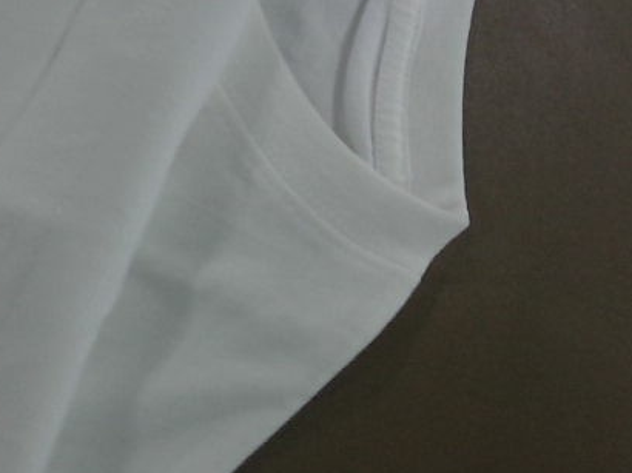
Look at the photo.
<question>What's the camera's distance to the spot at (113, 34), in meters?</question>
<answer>Estimated at 0.192 m.</answer>
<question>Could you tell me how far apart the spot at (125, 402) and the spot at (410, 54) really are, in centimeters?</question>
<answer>Just about 12.6 cm.</answer>
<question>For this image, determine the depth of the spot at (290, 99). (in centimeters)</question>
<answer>20.2 cm.</answer>
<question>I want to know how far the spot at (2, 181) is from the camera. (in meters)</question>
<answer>0.183 m from the camera.</answer>
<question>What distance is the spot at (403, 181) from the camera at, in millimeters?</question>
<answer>Close to 206 mm.</answer>
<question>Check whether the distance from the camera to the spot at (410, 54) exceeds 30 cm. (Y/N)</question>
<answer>N</answer>
